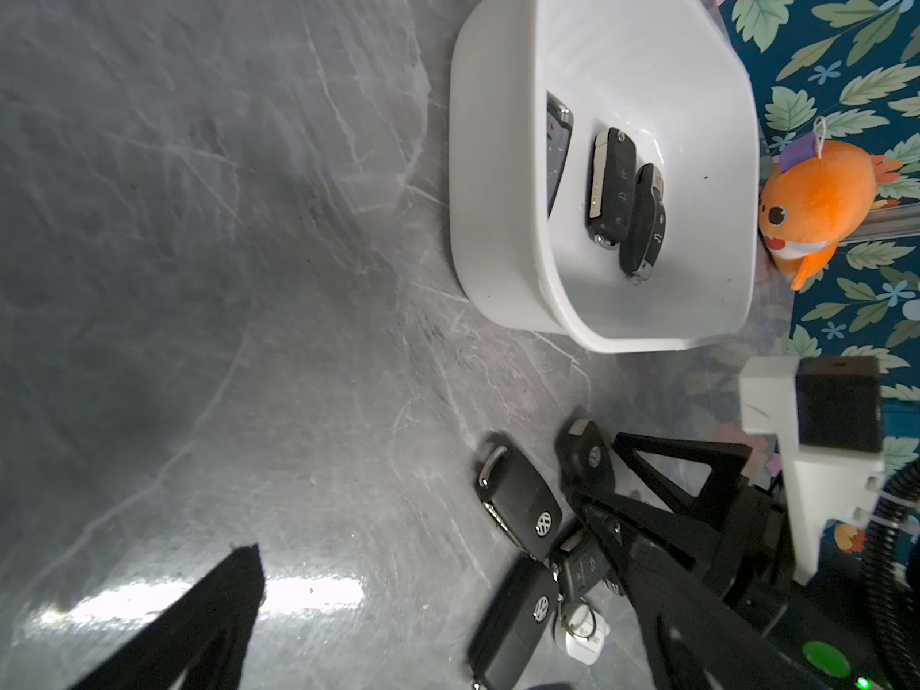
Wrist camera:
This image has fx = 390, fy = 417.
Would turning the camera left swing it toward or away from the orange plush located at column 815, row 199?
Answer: away from
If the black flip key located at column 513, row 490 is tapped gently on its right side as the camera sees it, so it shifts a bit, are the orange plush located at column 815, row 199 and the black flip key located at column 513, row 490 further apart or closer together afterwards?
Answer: further apart
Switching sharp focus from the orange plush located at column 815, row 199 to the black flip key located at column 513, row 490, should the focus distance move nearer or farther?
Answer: nearer
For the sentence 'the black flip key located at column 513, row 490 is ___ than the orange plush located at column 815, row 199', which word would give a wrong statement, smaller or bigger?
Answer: bigger
